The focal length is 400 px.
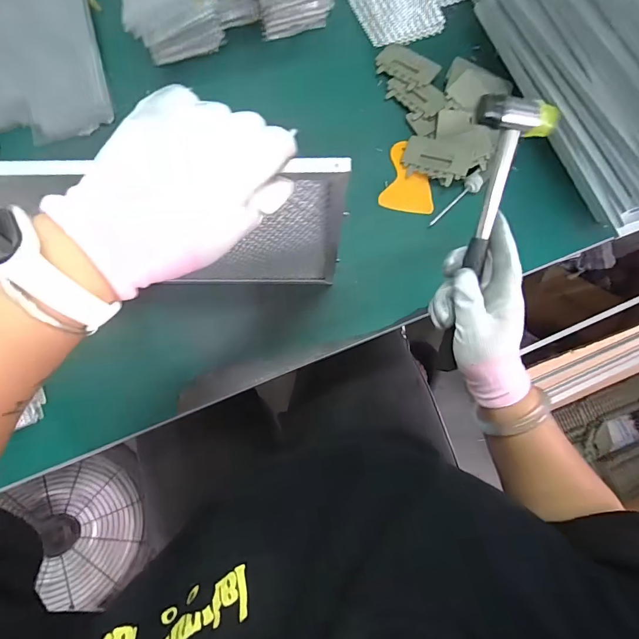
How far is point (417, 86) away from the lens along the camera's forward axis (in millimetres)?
543

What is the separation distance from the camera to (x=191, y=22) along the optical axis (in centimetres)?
48.1

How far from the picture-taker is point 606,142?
1.389ft

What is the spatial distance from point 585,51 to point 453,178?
172mm

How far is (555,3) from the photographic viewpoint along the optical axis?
1.381 feet

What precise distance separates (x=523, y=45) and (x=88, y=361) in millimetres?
650

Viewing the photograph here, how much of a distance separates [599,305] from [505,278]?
85.6 centimetres

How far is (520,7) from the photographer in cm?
45.8

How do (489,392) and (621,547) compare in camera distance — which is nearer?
(621,547)

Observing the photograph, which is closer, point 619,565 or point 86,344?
point 619,565

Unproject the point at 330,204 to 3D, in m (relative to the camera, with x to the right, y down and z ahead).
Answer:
(0.009, -0.088, 0.306)

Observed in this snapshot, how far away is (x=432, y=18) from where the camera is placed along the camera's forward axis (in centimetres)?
57.0

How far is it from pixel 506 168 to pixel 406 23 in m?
0.373

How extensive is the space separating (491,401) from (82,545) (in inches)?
35.67

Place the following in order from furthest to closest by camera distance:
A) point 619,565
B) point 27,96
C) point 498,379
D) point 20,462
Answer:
point 27,96 → point 20,462 → point 498,379 → point 619,565

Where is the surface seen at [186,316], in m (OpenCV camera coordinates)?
(-0.177, -0.004, 0.531)

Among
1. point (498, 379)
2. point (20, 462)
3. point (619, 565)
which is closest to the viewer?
point (619, 565)

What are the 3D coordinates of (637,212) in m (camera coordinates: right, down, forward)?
(0.342, -0.115, 0.429)

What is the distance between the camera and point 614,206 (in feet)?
1.453

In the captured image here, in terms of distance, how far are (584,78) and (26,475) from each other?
0.753 meters

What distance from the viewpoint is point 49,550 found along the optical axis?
81.4 cm

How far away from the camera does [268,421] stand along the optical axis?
2.337 ft

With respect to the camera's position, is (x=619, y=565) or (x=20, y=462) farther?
(x=20, y=462)
